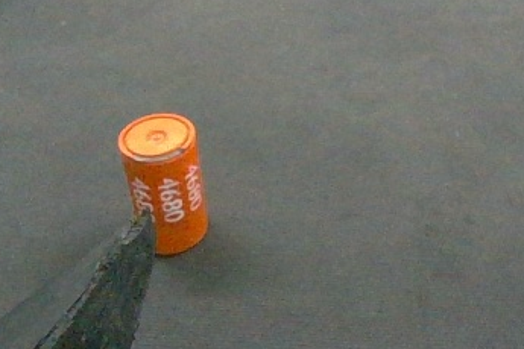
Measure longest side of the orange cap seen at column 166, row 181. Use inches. 3.6
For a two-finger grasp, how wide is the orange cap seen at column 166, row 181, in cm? 4.3
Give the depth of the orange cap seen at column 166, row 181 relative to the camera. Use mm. 361
